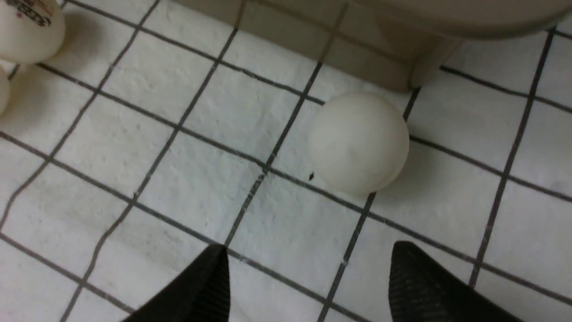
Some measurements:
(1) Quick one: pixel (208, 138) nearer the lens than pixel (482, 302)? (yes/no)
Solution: No
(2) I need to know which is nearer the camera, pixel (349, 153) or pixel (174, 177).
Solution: Pixel (349, 153)
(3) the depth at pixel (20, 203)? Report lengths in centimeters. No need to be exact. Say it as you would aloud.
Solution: Nineteen centimetres
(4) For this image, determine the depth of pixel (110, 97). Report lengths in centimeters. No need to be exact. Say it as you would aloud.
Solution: Twenty centimetres
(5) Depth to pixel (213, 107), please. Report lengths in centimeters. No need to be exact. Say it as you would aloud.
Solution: Twenty centimetres
